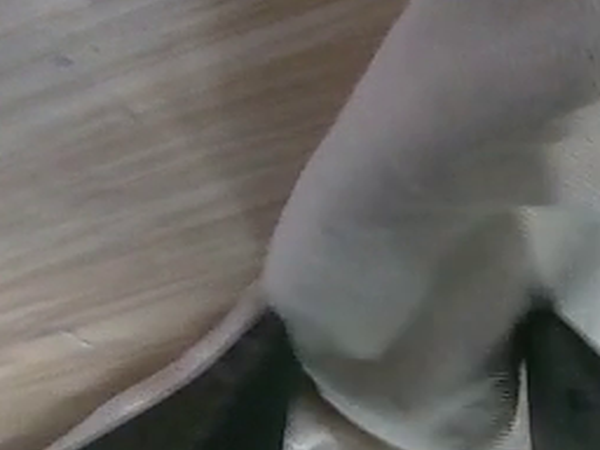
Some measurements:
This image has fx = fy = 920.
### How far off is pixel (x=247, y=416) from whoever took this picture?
11.4 centimetres

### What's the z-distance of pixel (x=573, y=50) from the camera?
10.6 centimetres

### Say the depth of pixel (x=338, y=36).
12.4 centimetres

